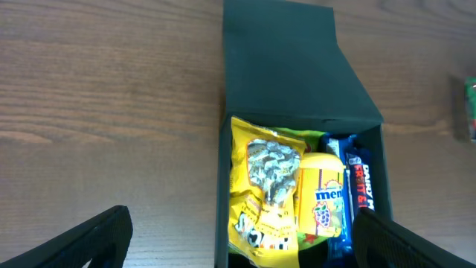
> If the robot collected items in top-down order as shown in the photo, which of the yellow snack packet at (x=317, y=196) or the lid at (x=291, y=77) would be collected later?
the yellow snack packet
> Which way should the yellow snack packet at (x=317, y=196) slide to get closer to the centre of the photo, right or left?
left
